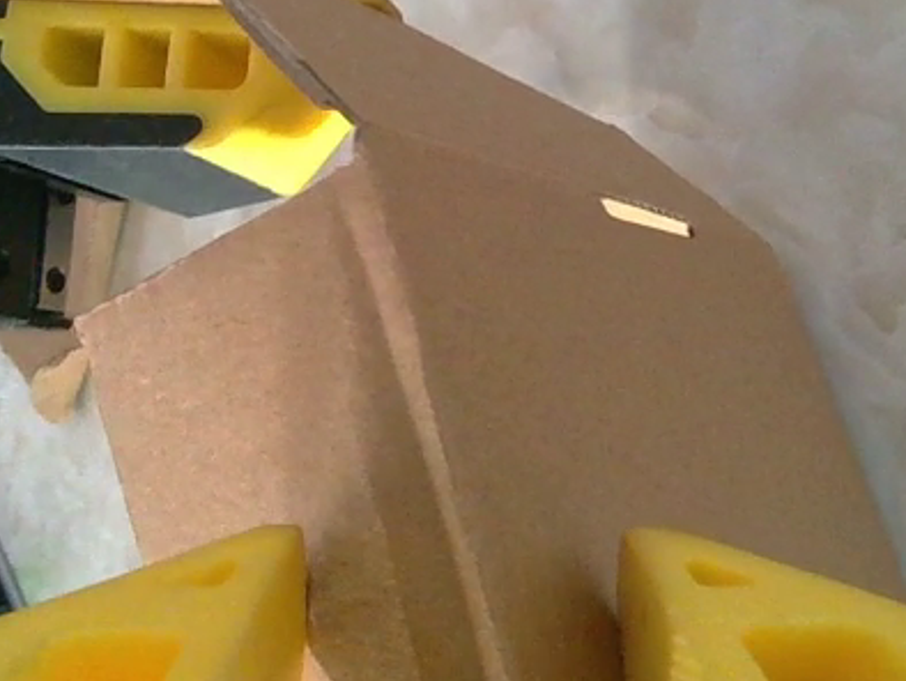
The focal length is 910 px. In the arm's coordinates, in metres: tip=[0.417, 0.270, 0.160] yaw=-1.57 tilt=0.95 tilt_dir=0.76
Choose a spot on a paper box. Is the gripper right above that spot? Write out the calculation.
Paper box: at (497, 348)
Where the gripper would land: (466, 572)
Offset right in the picture: about 0.002 m
Offset up in the picture: about 0.023 m
Picture right, in the arm's axes = (cos(yaw), sin(yaw)) = (cos(-1.57), sin(-1.57)) = (0.001, -1.000)
Picture up, in the arm's axes = (-sin(yaw), cos(yaw)) = (1.000, 0.001)
Move = offset right * picture right + offset up * picture up = 0.002 * (0.001, -1.000) + 0.023 * (1.000, 0.001) = (0.023, -0.002) m
Goal = tip + move = (0.417, 0.270) + (0.023, -0.002) = (0.440, 0.268) m
Distance to move = sqrt(0.023^2 + (-0.002)^2) = 0.023 m
Lined up (within 0.02 m)? 0.023 >= 0.02, so no
